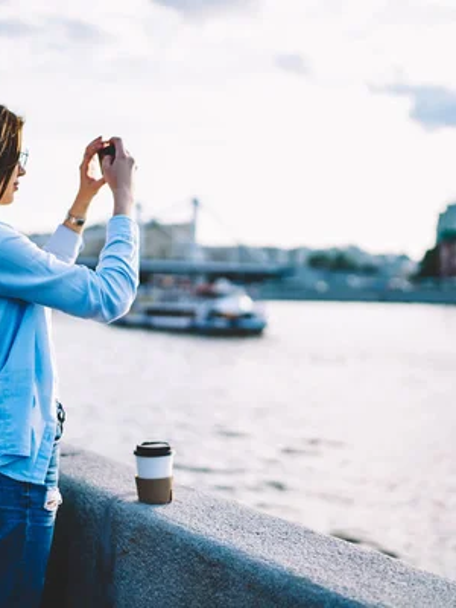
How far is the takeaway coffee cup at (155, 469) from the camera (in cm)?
191.6
